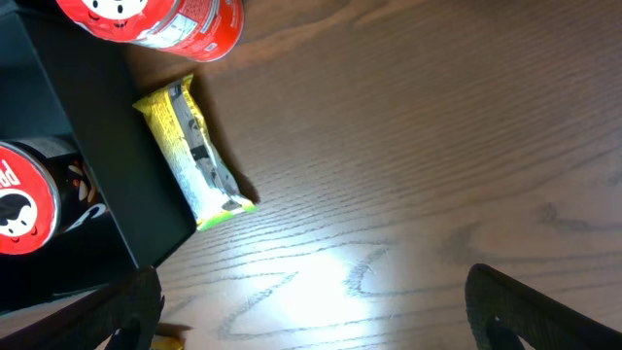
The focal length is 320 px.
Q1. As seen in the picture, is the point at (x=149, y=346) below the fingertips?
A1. yes

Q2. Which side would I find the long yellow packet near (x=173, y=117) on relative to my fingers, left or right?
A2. left

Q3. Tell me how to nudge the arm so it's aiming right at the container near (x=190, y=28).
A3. 2.7 inches left; 2.8 inches up

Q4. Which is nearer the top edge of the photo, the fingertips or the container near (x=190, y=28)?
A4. the container near (x=190, y=28)

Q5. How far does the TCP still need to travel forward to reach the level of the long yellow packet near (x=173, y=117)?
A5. 6.7 inches

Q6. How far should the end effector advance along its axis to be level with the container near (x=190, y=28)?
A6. 5.0 inches

